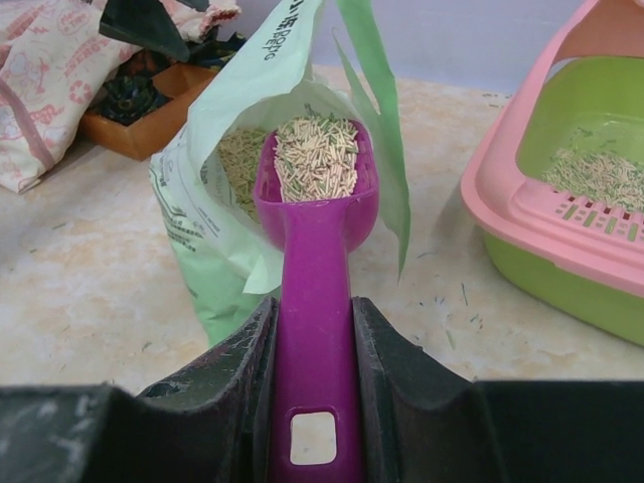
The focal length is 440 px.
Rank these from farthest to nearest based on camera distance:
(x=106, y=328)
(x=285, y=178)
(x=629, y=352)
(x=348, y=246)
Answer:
(x=106, y=328)
(x=629, y=352)
(x=285, y=178)
(x=348, y=246)

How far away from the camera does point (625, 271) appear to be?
0.26 m

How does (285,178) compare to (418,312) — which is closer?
(285,178)

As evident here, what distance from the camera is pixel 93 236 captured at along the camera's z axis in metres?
0.48

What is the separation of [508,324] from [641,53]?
36.4 cm

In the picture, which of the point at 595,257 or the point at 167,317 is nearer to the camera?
the point at 595,257

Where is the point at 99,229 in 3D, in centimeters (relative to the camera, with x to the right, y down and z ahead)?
(-24.6, -1.3, 48.6)

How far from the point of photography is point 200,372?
8.3 cm

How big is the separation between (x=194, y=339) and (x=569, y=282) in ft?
0.98

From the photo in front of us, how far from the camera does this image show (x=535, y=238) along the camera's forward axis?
0.963 ft

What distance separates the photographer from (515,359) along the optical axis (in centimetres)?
32.4

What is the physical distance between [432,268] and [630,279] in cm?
16.4

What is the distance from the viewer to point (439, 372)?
8.2 centimetres

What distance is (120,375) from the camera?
0.35 metres

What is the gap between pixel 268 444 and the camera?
0.317 ft

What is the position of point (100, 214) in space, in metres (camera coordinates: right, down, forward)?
(-0.255, -0.031, 0.505)

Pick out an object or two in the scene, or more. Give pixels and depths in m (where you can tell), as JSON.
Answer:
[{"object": "light green bag", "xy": [209, 191]}, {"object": "purple scoop", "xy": [315, 272], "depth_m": 0.144}, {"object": "box", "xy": [602, 237], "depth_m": 0.275}, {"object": "small brown wooden tray", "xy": [148, 126], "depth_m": 0.566}]

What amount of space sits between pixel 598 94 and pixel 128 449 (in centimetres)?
61.7
